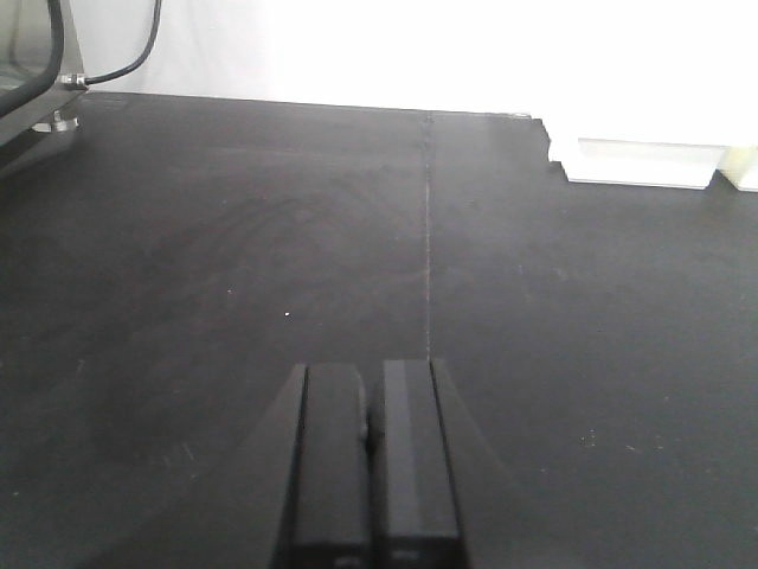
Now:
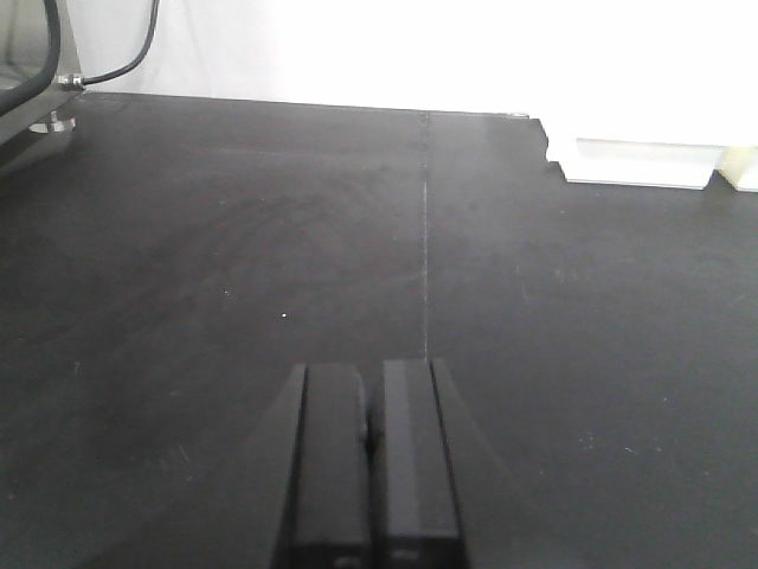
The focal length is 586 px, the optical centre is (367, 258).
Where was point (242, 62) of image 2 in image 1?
[244, 62]
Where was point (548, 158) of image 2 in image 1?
[550, 158]
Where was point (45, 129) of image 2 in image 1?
[48, 129]
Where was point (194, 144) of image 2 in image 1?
[197, 143]
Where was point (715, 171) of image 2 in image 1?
[717, 171]
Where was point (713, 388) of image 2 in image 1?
[714, 387]
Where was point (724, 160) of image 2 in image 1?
[725, 160]
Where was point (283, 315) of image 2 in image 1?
[286, 314]
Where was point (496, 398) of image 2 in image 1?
[498, 397]
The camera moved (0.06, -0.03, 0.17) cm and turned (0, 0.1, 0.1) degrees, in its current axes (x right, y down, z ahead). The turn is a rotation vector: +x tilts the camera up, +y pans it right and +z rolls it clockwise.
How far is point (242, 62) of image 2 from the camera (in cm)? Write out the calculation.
Match in image 1: (244, 62)
Lens distortion: small
Corrected for the turn = (244, 62) rotated by (0, -0.1, -0.1) degrees = (243, 62)
Disparity in x = 243 - 242 = 1 px, too small to triangulate
Depth ≈ 74.8 cm
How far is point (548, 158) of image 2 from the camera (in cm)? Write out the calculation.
Match in image 1: (550, 158)
Lens distortion: small
Corrected for the turn = (550, 158) rotated by (0, -0.1, -0.1) degrees = (549, 158)
Disparity in x = 549 - 548 = 1 px, too small to triangulate
Depth ≈ 60.3 cm
